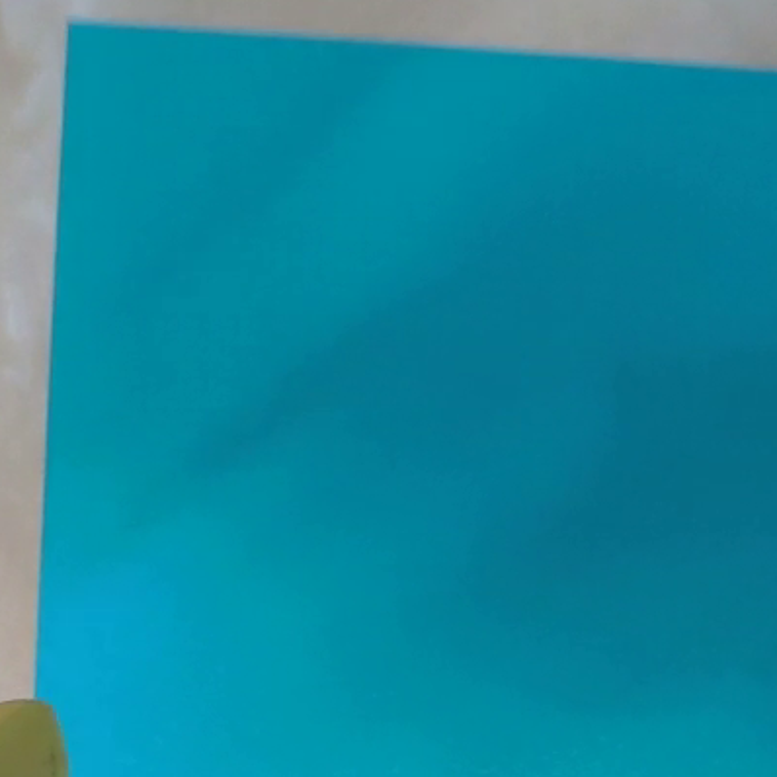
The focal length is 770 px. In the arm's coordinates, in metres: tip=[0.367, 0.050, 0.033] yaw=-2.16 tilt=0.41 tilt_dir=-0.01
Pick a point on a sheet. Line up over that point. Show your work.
Sheet: pixel (506, 479)
Spot straight below the gripper: (467, 664)
Offset right in the picture ≈ 0.006 m
Offset up in the picture ≈ 0.028 m
Picture right, in the arm's axes = (cos(yaw), sin(yaw)) = (cos(-2.16), sin(-2.16)) = (-0.556, -0.831)
Picture up, in the arm's axes = (-sin(yaw), cos(yaw)) = (0.831, -0.556)
Move = offset right × picture right + offset up × picture up = 0.006 × (-0.556, -0.831) + 0.028 × (0.831, -0.556) = (0.020, -0.021) m
Target = tip + move = (0.367, 0.050) + (0.020, -0.021) = (0.387, 0.029) m
Distance to move = √(0.020² + (-0.021)²) = 0.029 m
Lined up already (within 0.02 m)? 0.029 ≥ 0.02, so no
